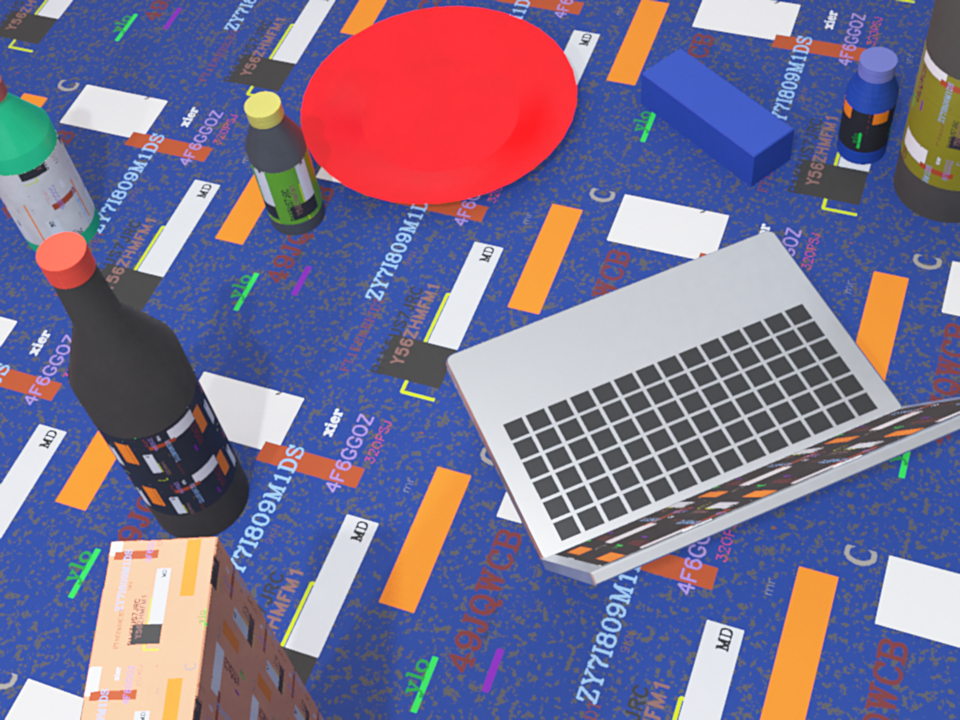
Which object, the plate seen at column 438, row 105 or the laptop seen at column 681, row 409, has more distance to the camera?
the plate

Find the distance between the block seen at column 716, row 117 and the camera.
44.6 inches

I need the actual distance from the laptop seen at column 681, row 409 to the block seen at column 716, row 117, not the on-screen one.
11.4 inches

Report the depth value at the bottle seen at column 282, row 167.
42.7 inches

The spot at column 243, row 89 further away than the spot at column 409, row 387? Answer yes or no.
yes

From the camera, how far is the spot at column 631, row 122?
47.0 inches

